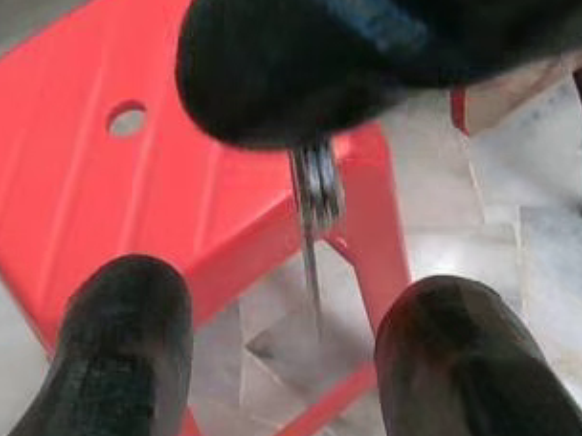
Prompt: Depth reading at the spot at (504,337)? Round it.
Response: About 9 centimeters.

Prompt: What's farther from the viewpoint: the spot at (136,134) or the spot at (454,220)?
Response: The spot at (454,220).

Prompt: how far away is the spot at (454,220) from the spot at (504,337)
Round it.
Response: About 93 centimeters.

Prompt: Identify the one closer to the camera: the spot at (131,429) or the spot at (115,213).
Response: The spot at (131,429).

Prompt: What's the distance to the spot at (87,54) from the camera position? Round it.
Response: About 60 centimeters.

Prompt: depth of the spot at (18,132)
Round it.
Response: About 56 centimeters.

